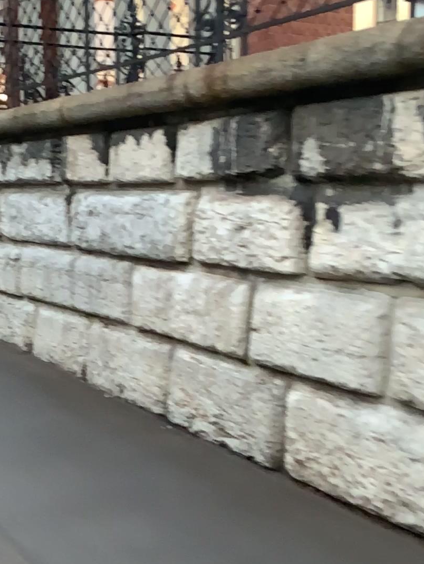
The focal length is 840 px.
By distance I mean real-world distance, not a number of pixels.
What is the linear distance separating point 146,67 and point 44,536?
2.80 m

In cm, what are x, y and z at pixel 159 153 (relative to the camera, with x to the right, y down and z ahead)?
(-31, -74, 482)

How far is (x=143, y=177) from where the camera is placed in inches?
194

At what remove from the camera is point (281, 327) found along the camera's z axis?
12.9ft

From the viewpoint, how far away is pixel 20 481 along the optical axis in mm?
3795

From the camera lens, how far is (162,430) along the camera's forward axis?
4.65m

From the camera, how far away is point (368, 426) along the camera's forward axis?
3.49 m

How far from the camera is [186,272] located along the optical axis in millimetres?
4572

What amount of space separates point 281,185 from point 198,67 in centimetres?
93

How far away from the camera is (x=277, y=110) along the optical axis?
3.98 m

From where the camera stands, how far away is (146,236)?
16.0ft

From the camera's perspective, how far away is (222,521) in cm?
347

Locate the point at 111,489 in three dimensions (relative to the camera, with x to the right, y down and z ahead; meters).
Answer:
(-0.45, 0.93, 3.76)

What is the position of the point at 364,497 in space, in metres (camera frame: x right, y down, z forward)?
(0.62, 0.87, 3.47)
